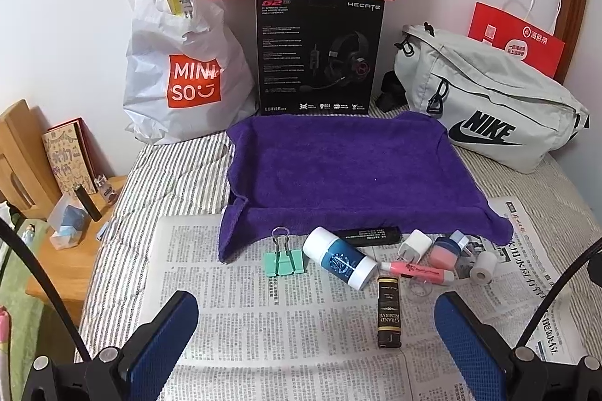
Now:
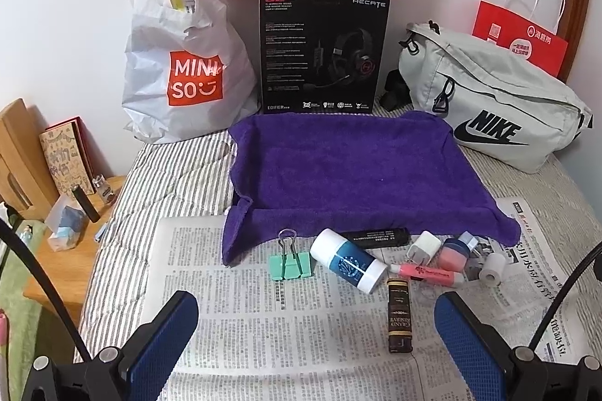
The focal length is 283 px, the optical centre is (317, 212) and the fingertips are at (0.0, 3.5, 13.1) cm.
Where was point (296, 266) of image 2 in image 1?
[289, 263]
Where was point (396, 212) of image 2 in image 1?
[390, 211]
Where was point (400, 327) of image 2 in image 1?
[389, 323]
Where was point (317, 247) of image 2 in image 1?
[309, 245]
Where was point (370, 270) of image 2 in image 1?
[360, 267]
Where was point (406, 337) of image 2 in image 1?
[395, 332]
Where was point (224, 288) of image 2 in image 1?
[220, 284]
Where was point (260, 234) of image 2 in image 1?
[255, 232]
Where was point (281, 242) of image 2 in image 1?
[276, 240]
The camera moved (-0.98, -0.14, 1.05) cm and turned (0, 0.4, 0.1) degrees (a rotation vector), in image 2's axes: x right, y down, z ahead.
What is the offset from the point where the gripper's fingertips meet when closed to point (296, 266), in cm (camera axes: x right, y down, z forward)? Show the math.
Match in image 1: (289, 263)
Lens distortion: small
With the camera's turn undone = (289, 263) rotated by (0, -0.4, -0.1) degrees = (287, 263)
Shift in x = 287 - 296 = -9 px, too small to triangulate
Depth by eye ≈ 28.7 cm
Right of the camera = (x - centre x) · depth / focal length = (296 - 317) · 28.7 / 283 = -2.1 cm
Down from the camera = (y - centre y) · depth / focal length = (266 - 212) · 28.7 / 283 = 5.5 cm
From the fingertips = (right, down, depth) - fingertips = (-2.1, 5.5, 28.7) - (0.0, 3.5, 13.1) = (-2.1, 2.0, 15.6) cm
Between the fingers? no
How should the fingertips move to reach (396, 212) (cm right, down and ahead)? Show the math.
Match in image 1: (390, 211)
Lens distortion: small
With the camera's turn undone = (390, 211) rotated by (0, -0.4, -0.1) degrees = (388, 211)
Shift in x = 388 - 396 = -8 px, too small to triangulate
Depth by eye ≈ 30.6 cm
Right of the camera ≈ 8.8 cm
Down from the camera ≈ -0.1 cm
From the fingertips = (right, down, depth) - fingertips = (8.8, -0.1, 30.6) - (0.0, 3.5, 13.1) = (8.8, -3.6, 17.5) cm
Between the fingers? no
